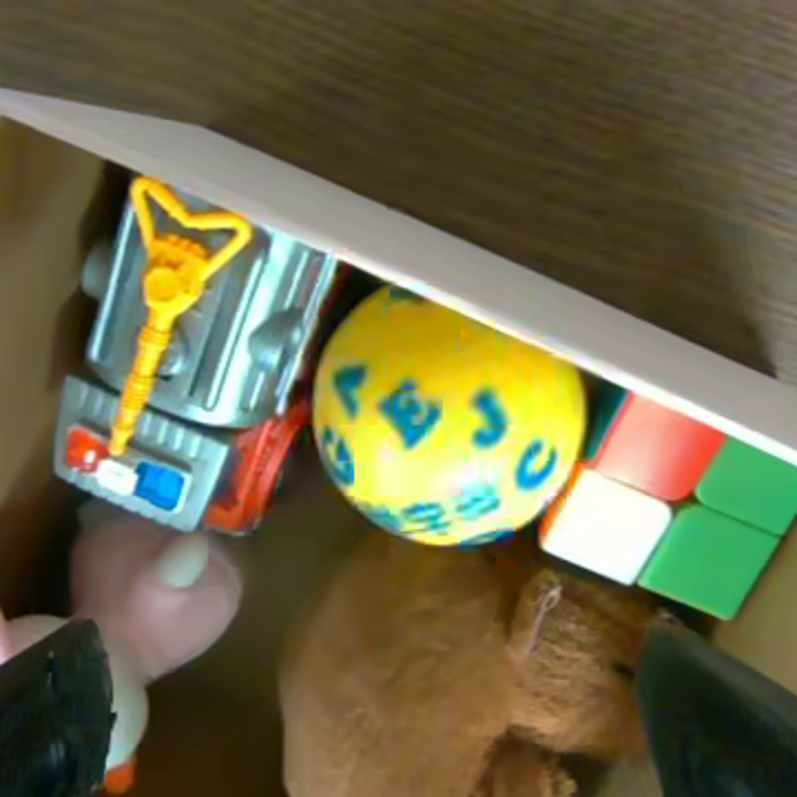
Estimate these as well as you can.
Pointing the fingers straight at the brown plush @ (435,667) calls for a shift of 1.2 cm to the right and 6.0 cm down.
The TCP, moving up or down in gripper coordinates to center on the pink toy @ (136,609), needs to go 6.4 cm down.
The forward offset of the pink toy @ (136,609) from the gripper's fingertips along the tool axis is 8.2 cm.
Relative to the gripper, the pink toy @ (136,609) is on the left.
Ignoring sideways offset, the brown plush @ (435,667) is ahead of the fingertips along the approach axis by 5.8 cm.
